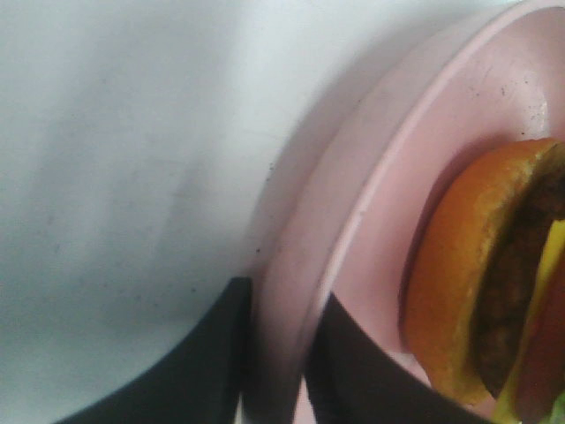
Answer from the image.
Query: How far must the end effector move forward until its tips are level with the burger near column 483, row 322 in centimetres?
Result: 1.1 cm
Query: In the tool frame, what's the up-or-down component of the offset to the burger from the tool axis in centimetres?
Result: 1.3 cm down
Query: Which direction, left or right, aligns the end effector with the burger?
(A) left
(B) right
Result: B
